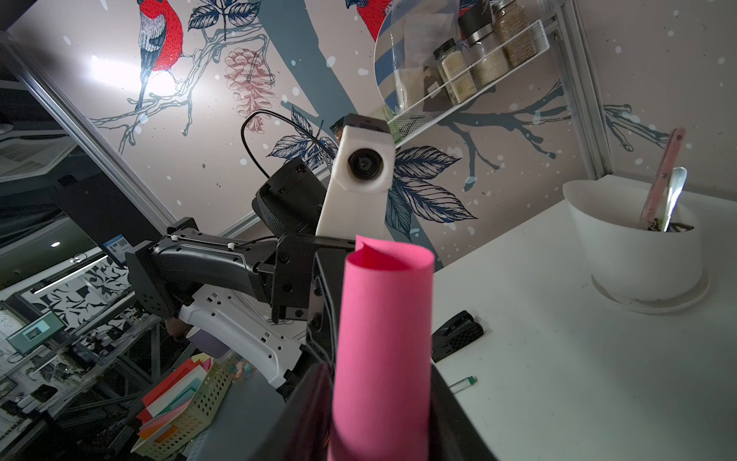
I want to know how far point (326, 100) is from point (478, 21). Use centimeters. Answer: 34.3
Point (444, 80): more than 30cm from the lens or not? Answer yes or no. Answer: yes
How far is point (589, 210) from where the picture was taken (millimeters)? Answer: 374
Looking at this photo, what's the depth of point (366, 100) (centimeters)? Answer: 61.3
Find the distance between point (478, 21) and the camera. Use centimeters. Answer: 48.3
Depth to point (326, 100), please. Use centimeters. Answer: 61.2
